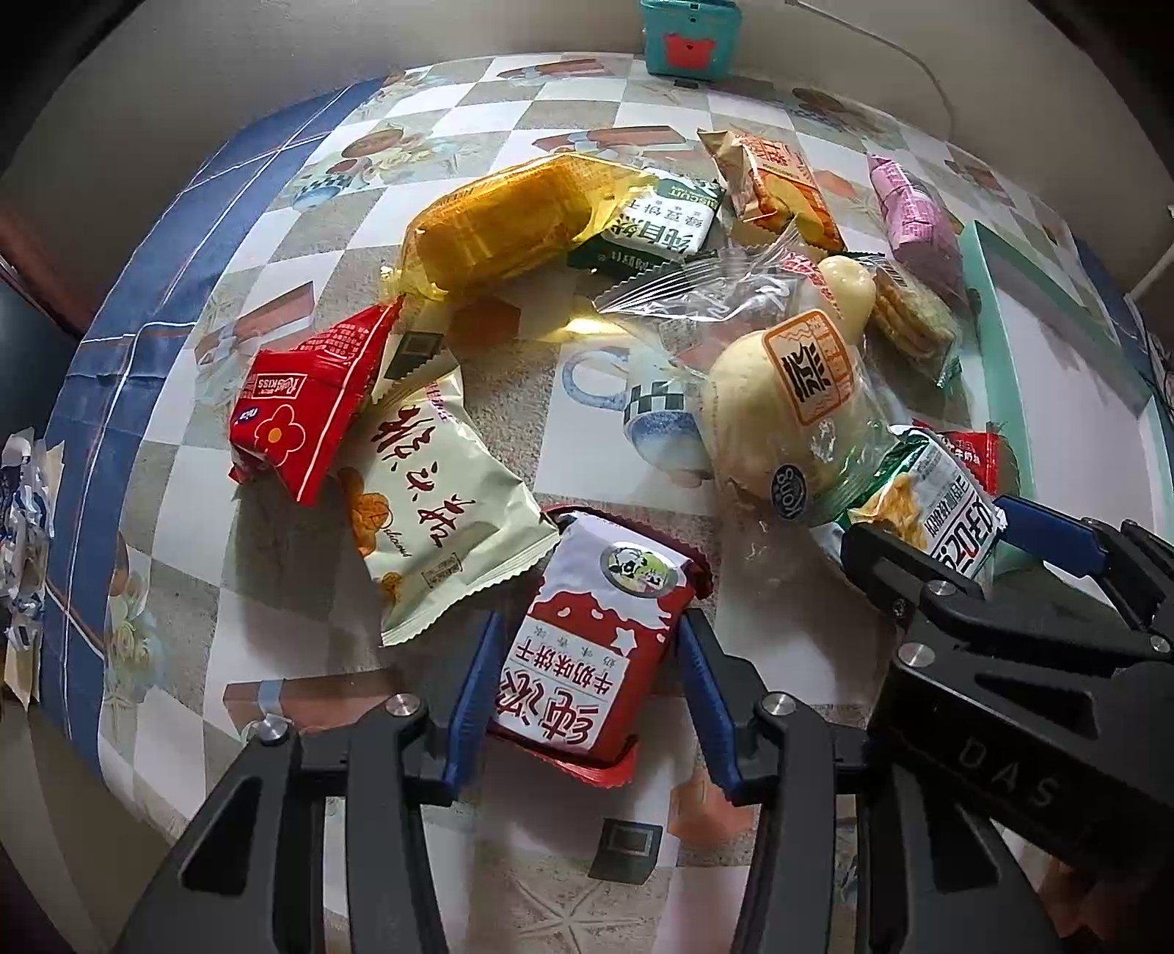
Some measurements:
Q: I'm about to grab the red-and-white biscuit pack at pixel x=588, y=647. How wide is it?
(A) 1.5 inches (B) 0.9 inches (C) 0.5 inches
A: A
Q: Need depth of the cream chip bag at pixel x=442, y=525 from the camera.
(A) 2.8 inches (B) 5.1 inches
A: B
